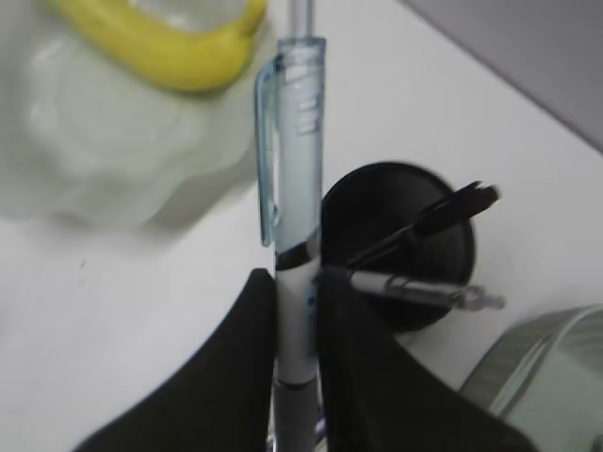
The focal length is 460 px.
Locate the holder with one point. <400, 246>
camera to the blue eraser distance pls can't see any blue eraser
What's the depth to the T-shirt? no T-shirt in view
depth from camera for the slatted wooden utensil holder not visible
